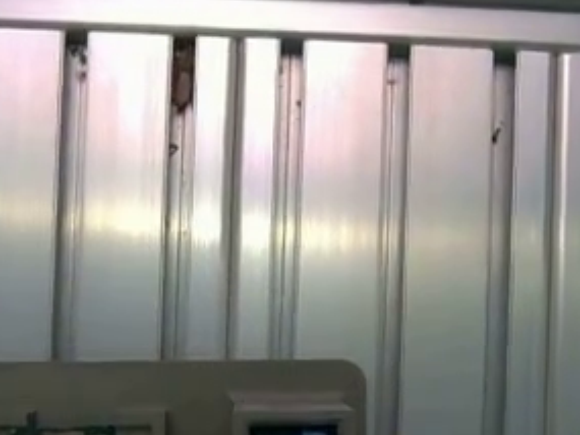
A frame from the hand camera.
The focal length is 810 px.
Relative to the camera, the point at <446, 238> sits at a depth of 0.305 m.
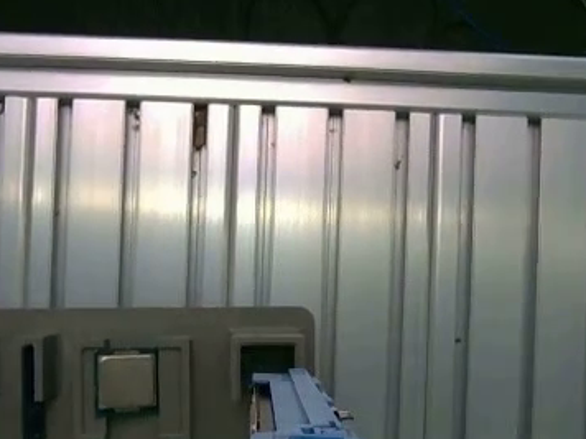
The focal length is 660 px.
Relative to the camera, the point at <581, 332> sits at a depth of 0.394 m.
